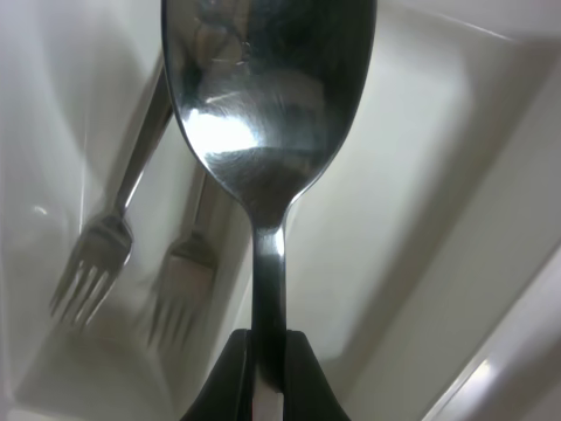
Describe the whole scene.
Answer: A dark gripper at the bottom edge holds a shiny metal spoon over a white tray or organizer. Two metal forks lie in a compartment on the left. The area to the right of the spoon looks empty.
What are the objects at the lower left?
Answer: Two metal forks
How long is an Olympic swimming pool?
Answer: 50 metres
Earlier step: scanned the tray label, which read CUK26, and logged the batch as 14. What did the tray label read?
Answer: CUK26
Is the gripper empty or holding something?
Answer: The gripper is holding something.
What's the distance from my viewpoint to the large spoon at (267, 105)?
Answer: about 3.5 inches
